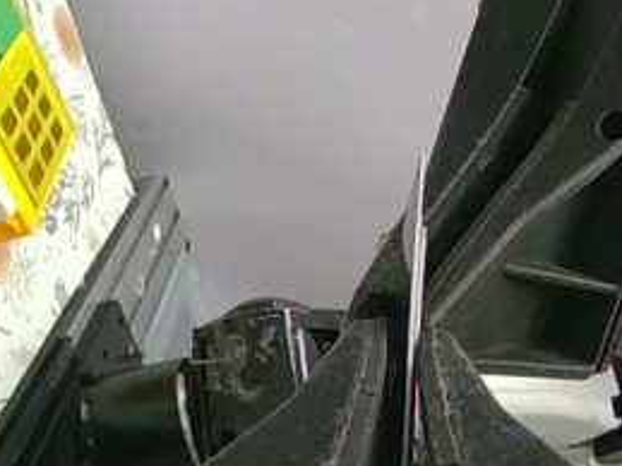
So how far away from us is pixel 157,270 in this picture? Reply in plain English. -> The camera is separated from pixel 157,270 by 717 mm.
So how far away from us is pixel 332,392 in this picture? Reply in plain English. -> The camera is separated from pixel 332,392 by 110 mm.
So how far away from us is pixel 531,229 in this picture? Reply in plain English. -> The camera is separated from pixel 531,229 by 209 mm.
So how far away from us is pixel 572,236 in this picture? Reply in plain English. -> The camera is separated from pixel 572,236 by 228 mm.
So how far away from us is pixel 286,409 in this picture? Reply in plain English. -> The camera is separated from pixel 286,409 by 105 mm.
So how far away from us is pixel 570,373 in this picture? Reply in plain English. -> The camera is separated from pixel 570,373 by 228 mm.
